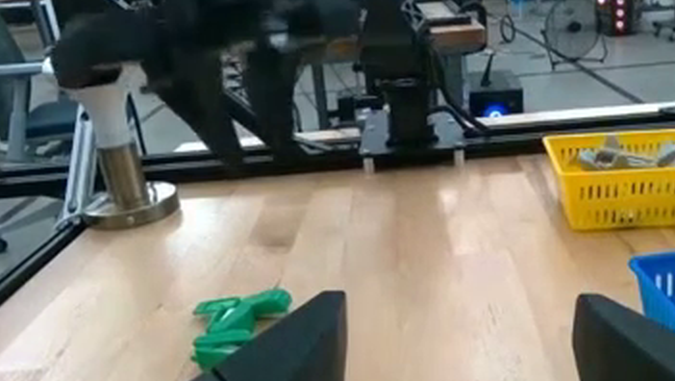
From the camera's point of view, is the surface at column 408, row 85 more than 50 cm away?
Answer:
Yes
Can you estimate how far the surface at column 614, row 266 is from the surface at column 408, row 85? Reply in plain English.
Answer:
Straight-line distance, the surface at column 408, row 85 to the surface at column 614, row 266: 34.5 cm.
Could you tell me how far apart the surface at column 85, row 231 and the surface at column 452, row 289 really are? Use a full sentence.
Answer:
Going straight from the surface at column 85, row 231 to the surface at column 452, row 289 covers 40.9 cm.
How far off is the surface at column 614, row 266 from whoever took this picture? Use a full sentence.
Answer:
From where the picture was taken, the surface at column 614, row 266 is about 47.5 cm away.
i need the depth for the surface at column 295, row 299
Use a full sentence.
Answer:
From the lens, the surface at column 295, row 299 is about 49.8 cm away.
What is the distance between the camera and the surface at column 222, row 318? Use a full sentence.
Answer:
The distance between the lens and the surface at column 222, row 318 is 44.9 cm.
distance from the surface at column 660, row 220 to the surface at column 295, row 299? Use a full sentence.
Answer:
The distance of the surface at column 660, row 220 from the surface at column 295, row 299 is about 32.5 cm.
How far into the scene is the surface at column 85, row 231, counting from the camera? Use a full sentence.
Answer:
The distance from the camera to the surface at column 85, row 231 is 68.5 cm.
